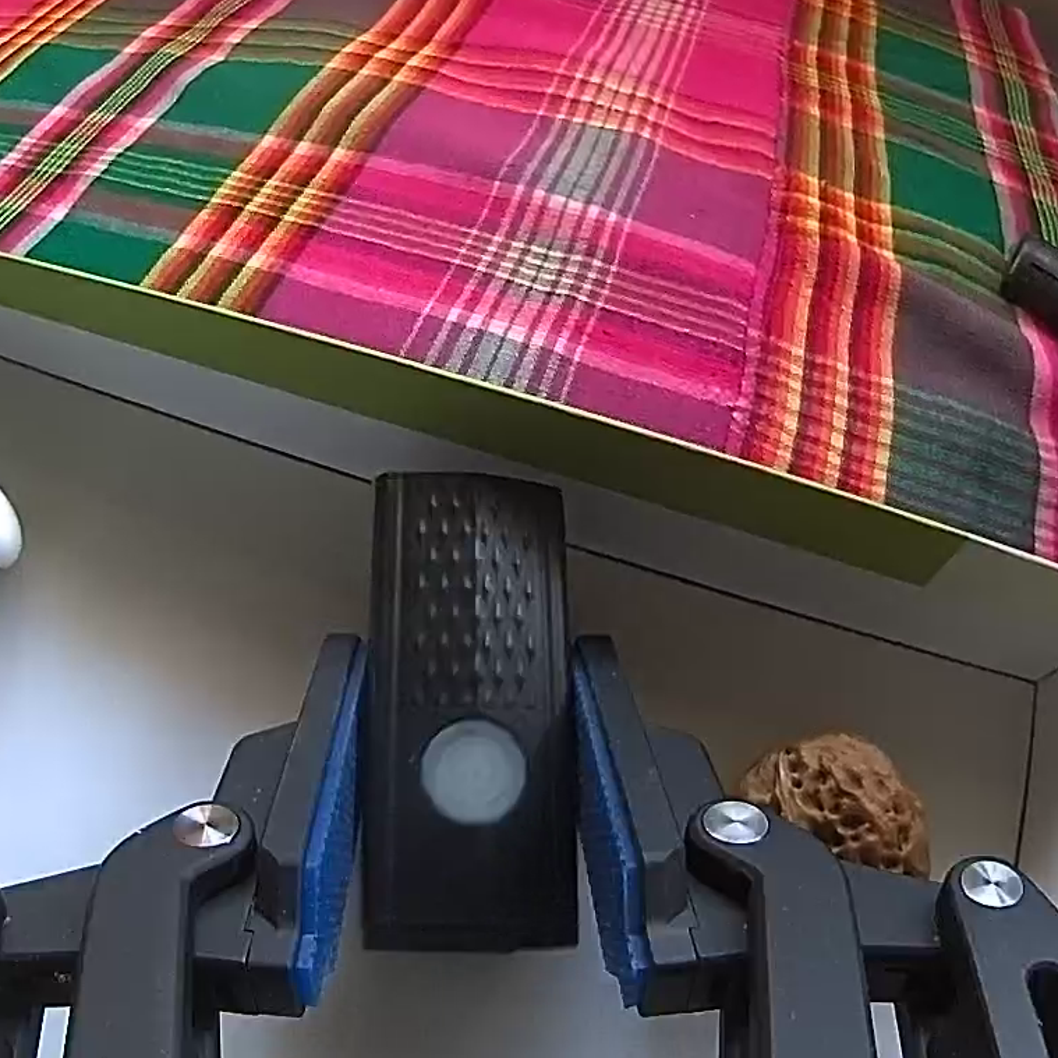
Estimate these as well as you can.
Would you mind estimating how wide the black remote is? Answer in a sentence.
Edge to edge, the black remote spans 1.0 inches.
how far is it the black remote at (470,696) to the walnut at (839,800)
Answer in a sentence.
The distance from the black remote to the walnut is 1.9 inches.
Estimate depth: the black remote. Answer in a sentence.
Along the camera's viewing axis, the black remote is 4.2 inches out.
